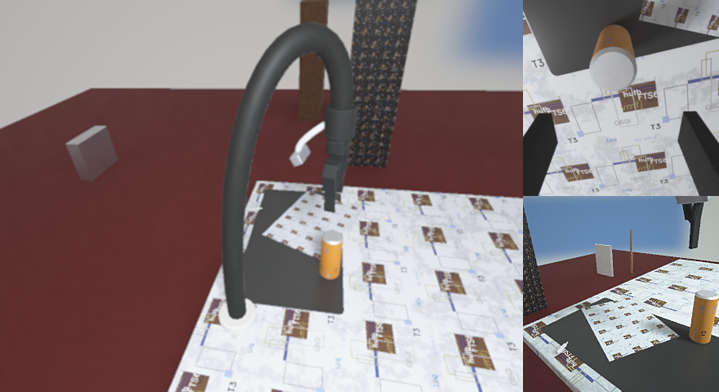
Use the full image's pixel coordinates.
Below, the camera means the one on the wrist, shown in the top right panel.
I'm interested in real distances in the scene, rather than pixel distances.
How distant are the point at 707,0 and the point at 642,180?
0.437m

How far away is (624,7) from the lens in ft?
0.989

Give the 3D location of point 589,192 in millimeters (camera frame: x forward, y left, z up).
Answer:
(544, 91, -267)

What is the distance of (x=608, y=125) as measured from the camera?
1.387ft

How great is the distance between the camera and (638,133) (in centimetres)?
43.5

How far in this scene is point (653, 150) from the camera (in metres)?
0.462

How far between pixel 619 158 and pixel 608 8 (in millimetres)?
337

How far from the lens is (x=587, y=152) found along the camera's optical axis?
0.463m

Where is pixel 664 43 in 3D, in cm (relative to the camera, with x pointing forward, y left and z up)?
(33.1, -7.4, 9.2)

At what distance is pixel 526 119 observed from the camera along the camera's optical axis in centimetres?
41.1

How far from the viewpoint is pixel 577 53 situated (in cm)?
33.8

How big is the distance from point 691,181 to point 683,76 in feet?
1.037

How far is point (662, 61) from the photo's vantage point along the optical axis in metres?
0.351
